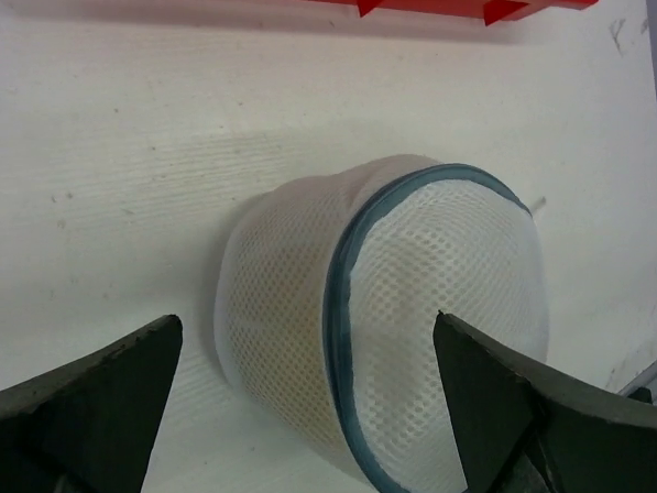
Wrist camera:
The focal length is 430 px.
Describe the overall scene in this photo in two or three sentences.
A white mesh bag with a blue-grey trim sits on a pale, slightly marked surface. Two dark gripper fingers reach in from the bottom of the view, one on each side. Part of a red object shows along the top edge.
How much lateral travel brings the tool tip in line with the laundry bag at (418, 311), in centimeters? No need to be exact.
4cm right, approximately.
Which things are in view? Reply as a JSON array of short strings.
["white mesh bag with blue-grey trim", "red object at the top edge", "dark gripper fingers", "pale surface"]
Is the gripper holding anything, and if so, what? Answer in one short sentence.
The gripper's fingers are open and do not appear to be holding anything.
